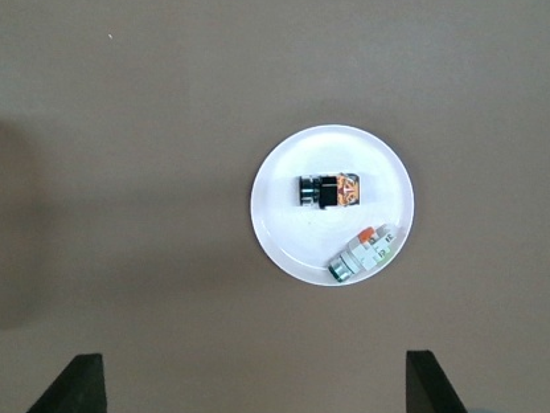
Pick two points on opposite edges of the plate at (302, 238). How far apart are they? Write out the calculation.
True size ≈ 18.5 cm
Edge pixels: (250, 205), (413, 205)
Size in the image = 413 - 250 = 163 px
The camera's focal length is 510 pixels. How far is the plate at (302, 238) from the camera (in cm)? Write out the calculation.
Distance = focal length * true size / size in the image = 510 * 18.5 / 163 = 57.9 cm
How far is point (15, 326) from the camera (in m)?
0.618
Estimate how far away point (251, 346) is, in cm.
61.5
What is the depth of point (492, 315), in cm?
60.5
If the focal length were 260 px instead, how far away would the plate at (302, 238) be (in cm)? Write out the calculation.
Distance = focal length * true size / size in the image = 260 * 18.5 / 163 = 29.5 cm
